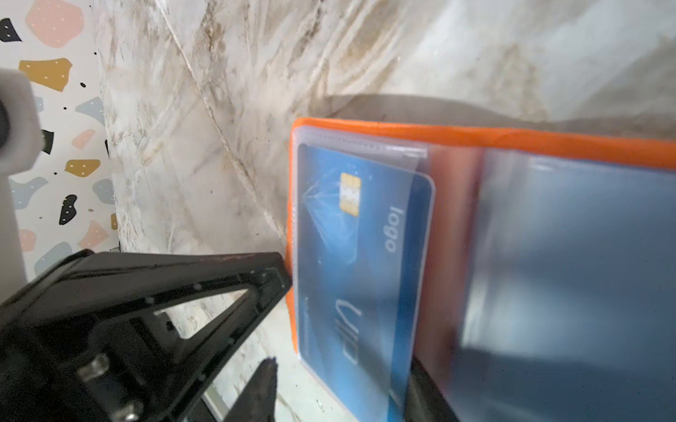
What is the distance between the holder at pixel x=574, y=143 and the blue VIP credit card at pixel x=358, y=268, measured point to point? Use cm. Straight line: 6.1 centimetres.
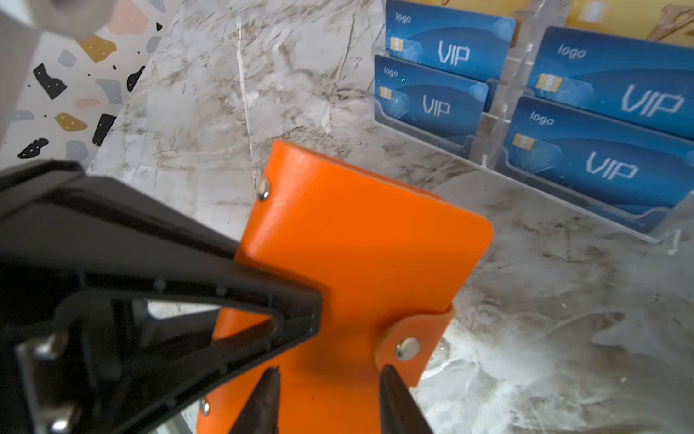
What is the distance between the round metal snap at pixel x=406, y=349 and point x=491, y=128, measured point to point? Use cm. Straight line: 15.3 centimetres.
